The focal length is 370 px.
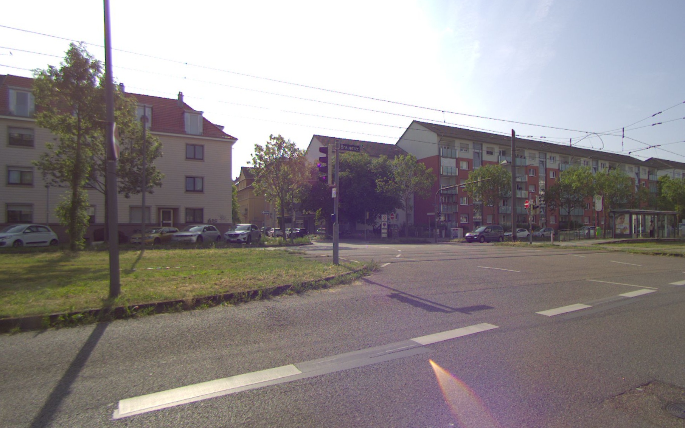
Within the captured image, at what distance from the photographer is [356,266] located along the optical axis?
9917 mm

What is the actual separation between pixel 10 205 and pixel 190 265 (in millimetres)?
30160

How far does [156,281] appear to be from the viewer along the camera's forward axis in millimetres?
7493

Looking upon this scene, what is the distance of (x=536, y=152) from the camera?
6502 cm

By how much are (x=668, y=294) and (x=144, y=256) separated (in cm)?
1501

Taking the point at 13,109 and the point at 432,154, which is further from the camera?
the point at 432,154

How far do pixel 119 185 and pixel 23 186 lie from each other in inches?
382

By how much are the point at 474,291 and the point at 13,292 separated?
8.22m

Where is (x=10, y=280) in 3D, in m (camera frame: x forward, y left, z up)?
(8.07, 7.04, -1.35)

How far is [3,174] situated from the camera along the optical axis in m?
30.5

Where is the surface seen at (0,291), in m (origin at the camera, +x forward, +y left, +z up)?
(6.15, 5.52, -1.21)

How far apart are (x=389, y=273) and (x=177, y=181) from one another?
32.0 metres

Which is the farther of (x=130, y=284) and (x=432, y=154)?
(x=432, y=154)

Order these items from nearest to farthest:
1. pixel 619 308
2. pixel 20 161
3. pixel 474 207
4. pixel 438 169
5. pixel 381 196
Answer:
pixel 619 308
pixel 20 161
pixel 381 196
pixel 438 169
pixel 474 207

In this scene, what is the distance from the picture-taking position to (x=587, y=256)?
14864 millimetres

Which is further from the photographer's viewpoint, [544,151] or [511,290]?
[544,151]

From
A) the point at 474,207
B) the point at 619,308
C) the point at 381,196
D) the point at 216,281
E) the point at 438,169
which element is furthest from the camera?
the point at 474,207

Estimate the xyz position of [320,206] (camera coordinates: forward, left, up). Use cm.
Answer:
(4481, 266, 91)

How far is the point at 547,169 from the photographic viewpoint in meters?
66.3

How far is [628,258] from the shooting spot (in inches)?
559

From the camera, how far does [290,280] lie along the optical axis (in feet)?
24.7

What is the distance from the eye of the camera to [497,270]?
10632 millimetres

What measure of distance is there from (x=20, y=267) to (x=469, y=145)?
5652 centimetres
